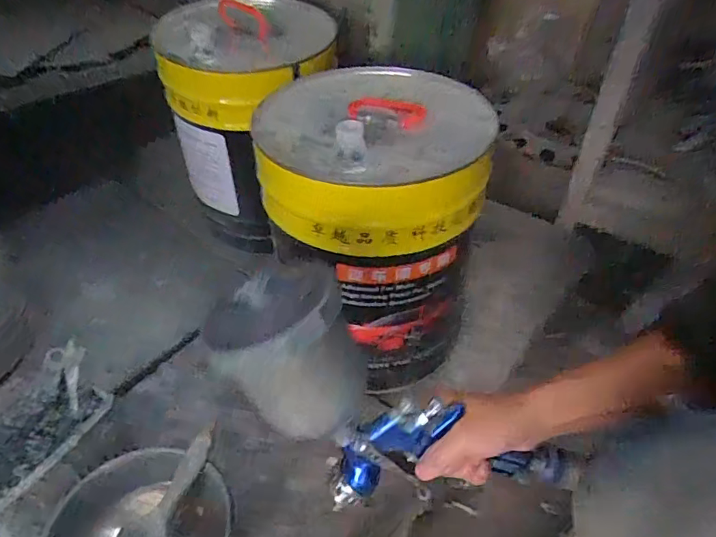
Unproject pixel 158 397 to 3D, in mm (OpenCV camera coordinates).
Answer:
(-266, 172, 668)

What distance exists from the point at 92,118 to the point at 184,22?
258 millimetres

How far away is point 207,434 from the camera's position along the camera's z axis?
0.529 meters

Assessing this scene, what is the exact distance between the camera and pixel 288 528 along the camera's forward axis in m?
0.553

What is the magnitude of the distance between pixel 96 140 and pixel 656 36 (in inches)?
32.52

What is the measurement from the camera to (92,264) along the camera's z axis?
83.5 cm

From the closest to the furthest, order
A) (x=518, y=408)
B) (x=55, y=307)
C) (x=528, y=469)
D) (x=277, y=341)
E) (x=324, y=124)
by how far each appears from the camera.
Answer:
(x=277, y=341), (x=518, y=408), (x=528, y=469), (x=324, y=124), (x=55, y=307)

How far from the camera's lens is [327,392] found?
351 mm

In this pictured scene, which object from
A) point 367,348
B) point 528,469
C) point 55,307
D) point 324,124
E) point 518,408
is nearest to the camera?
point 518,408

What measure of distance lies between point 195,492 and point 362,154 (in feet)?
1.290

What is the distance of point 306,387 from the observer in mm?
343

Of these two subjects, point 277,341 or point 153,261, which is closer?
point 277,341

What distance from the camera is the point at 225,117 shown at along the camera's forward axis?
69.1 cm

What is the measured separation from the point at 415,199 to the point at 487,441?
0.730 ft

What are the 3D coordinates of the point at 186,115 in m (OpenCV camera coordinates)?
(-0.247, -0.220, 0.719)

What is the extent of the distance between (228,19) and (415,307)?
0.499 m

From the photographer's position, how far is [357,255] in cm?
50.9

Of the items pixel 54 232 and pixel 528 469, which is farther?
pixel 54 232

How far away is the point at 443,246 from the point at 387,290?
0.078 meters

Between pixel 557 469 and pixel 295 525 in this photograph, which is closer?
pixel 557 469

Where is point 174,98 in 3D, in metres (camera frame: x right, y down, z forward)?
(-0.257, -0.239, 0.703)

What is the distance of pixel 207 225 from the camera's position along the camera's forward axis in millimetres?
846

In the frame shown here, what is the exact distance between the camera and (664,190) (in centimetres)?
69.6
